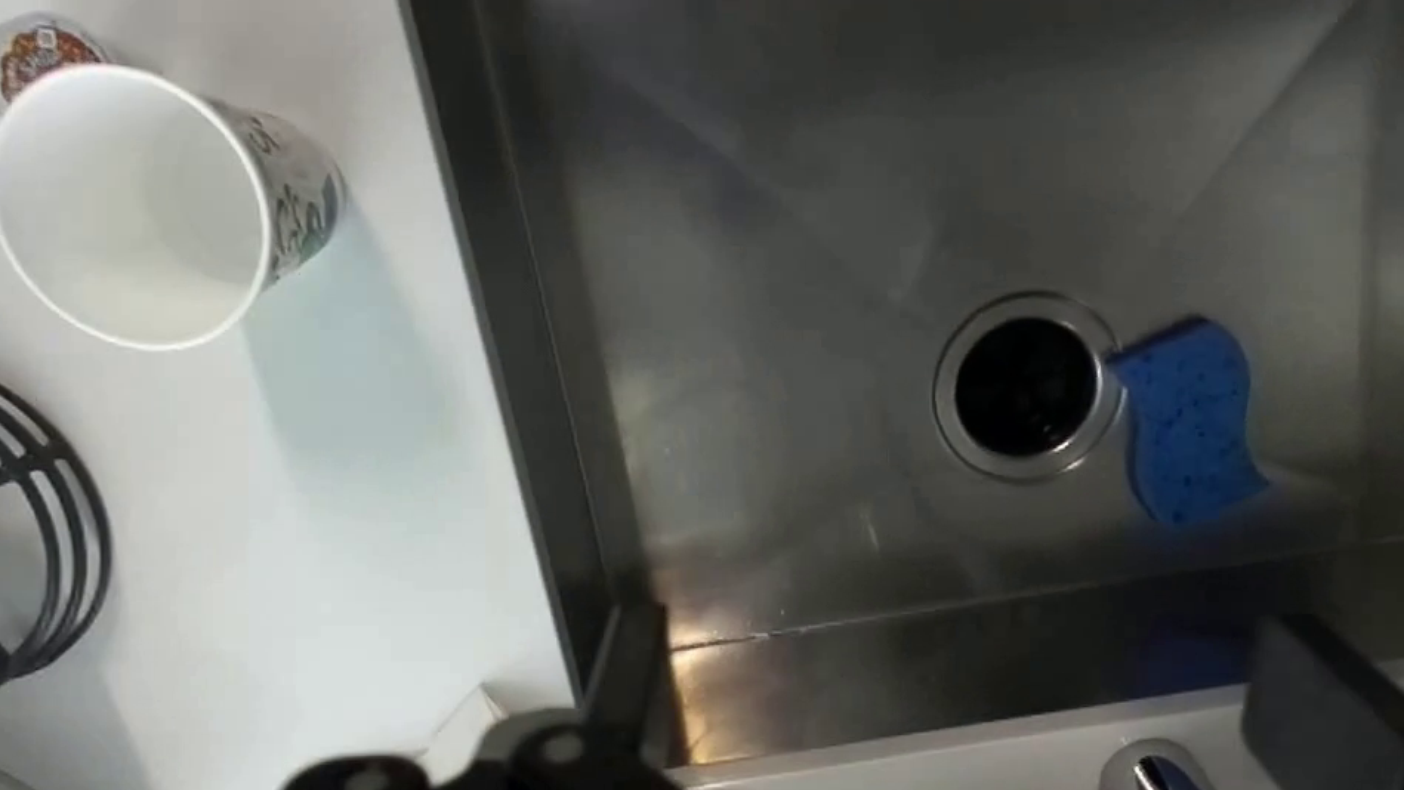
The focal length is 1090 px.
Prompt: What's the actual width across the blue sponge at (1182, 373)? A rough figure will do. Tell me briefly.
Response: Close to 66 millimetres.

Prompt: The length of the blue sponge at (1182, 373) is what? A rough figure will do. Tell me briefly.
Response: It measures roughly 122 millimetres.

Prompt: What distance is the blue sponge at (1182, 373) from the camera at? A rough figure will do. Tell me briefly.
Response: It's roughly 643 millimetres from the lens.

